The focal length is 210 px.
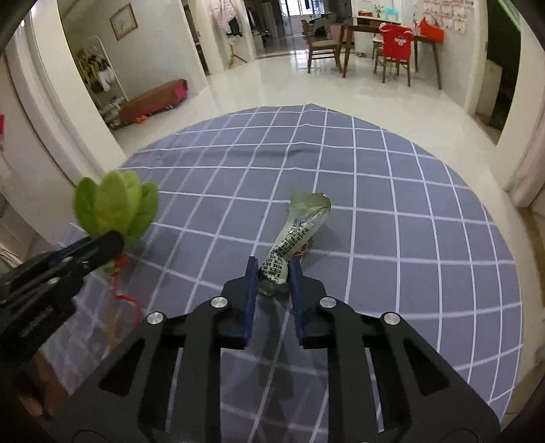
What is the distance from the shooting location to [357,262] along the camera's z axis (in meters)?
0.116

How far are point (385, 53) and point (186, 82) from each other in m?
2.551

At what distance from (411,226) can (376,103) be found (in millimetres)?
1965

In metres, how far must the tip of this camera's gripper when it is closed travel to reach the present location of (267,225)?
0.033

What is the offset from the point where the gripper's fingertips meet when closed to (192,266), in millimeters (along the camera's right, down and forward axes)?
(-58, 2, 7)

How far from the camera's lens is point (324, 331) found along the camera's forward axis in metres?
0.066

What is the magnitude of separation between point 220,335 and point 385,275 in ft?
0.311

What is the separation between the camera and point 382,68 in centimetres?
208.0

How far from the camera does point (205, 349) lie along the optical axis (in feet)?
0.177

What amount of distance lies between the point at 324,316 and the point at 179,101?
3.009 metres

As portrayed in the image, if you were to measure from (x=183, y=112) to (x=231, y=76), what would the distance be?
119.0 centimetres

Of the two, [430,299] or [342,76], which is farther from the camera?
[342,76]

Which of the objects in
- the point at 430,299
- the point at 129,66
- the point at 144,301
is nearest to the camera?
the point at 430,299

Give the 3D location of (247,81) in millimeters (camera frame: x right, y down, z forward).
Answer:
(-333, -1718, 2366)

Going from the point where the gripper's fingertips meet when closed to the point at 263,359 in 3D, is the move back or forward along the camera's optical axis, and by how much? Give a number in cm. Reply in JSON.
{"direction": "back", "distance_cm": 3.9}

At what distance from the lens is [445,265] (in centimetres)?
9.9

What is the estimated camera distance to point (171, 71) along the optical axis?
215.6cm

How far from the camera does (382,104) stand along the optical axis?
154.9 cm

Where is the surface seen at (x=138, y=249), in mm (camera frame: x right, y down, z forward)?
(-117, 32, 153)

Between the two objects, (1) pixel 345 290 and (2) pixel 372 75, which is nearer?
(1) pixel 345 290

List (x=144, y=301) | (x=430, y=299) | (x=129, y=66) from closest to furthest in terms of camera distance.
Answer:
(x=430, y=299) < (x=144, y=301) < (x=129, y=66)

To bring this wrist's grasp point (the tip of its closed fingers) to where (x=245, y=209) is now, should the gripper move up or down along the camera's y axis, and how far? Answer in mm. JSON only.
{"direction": "up", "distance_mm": 39}

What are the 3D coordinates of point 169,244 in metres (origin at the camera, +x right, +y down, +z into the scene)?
(-0.082, 0.026, 0.151)

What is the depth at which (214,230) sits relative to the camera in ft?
0.501

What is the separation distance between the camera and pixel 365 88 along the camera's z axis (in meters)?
1.787

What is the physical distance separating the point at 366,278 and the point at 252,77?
3061mm

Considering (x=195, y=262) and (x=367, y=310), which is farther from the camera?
(x=195, y=262)
